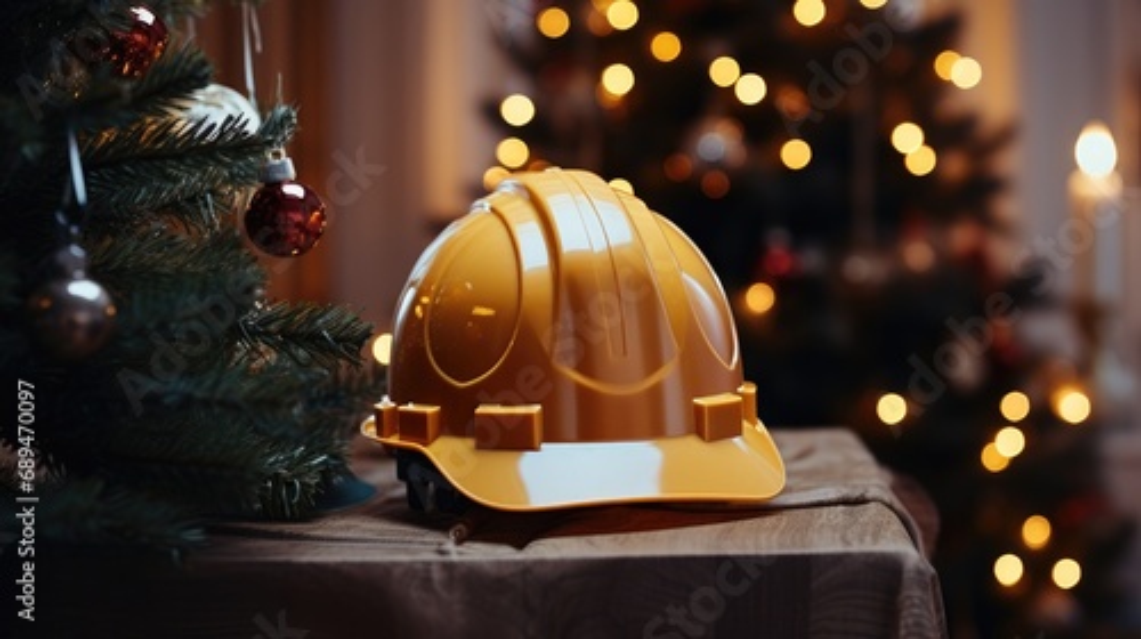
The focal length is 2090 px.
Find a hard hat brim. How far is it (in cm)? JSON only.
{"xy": [608, 468], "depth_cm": 131.5}
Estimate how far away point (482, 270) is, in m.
1.350
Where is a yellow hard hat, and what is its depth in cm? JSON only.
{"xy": [573, 357], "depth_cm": 132.5}
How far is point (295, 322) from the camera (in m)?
1.307
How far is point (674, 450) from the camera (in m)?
1.339
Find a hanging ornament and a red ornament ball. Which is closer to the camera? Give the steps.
Hanging ornament: pixel (71, 309), depth ≈ 110.8 cm
Red ornament ball: pixel (286, 220), depth ≈ 136.7 cm
Comparison: 110.8 < 136.7
Answer: hanging ornament
